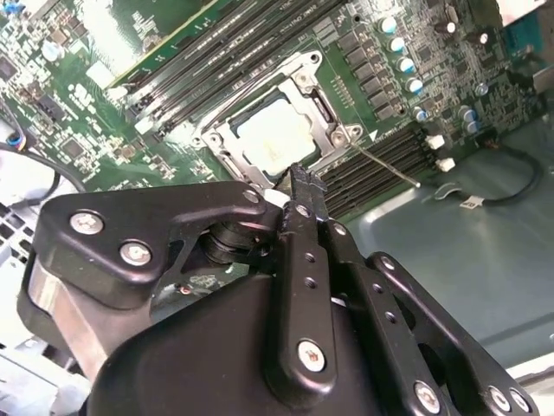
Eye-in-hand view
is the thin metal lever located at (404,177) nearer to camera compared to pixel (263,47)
No
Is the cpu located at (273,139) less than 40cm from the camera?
Yes
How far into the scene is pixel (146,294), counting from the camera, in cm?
6.9cm
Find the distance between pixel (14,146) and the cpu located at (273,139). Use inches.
6.7in
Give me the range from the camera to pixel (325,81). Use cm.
21.7cm
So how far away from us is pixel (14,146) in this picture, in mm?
222mm
